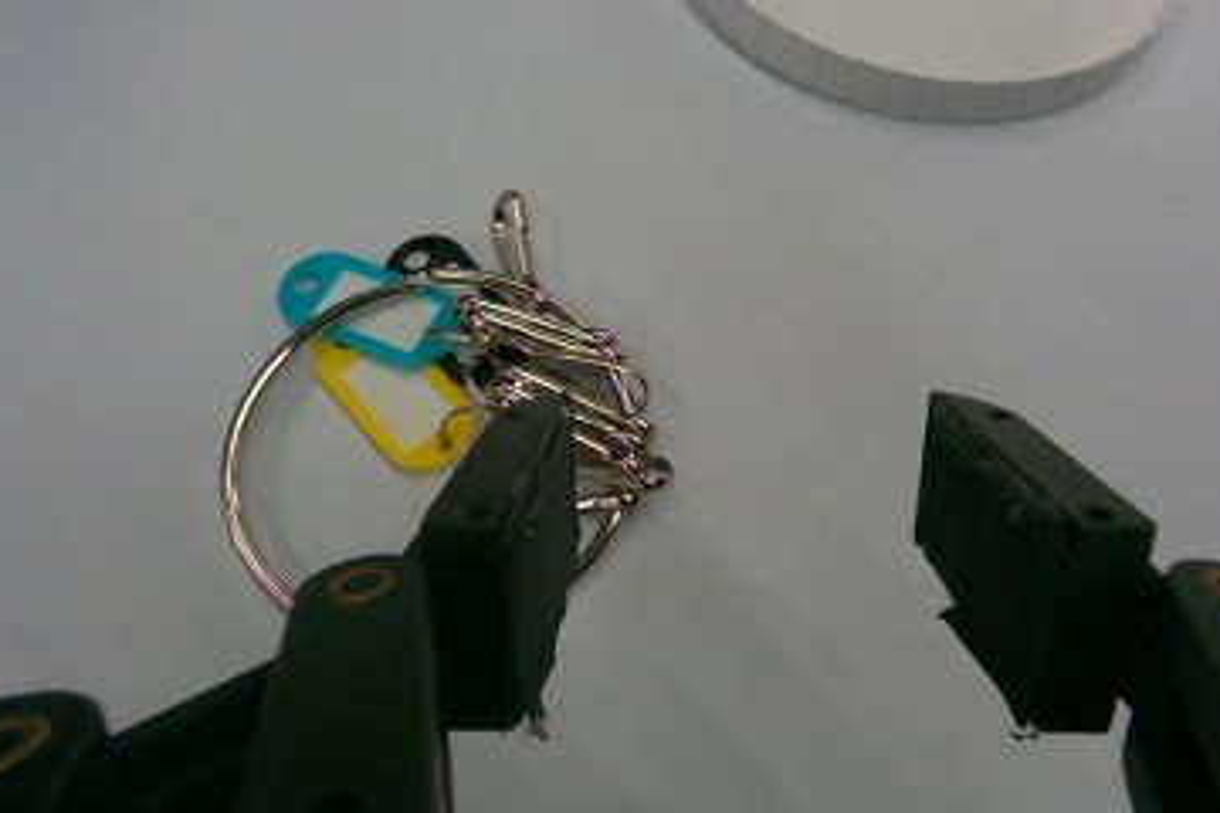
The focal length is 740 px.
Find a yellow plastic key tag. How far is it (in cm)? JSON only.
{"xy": [411, 411], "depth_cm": 16.9}
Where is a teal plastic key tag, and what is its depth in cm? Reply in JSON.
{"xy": [391, 333], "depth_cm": 17.4}
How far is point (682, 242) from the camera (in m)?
0.195
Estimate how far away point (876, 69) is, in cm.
20.6
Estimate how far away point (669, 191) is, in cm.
20.1
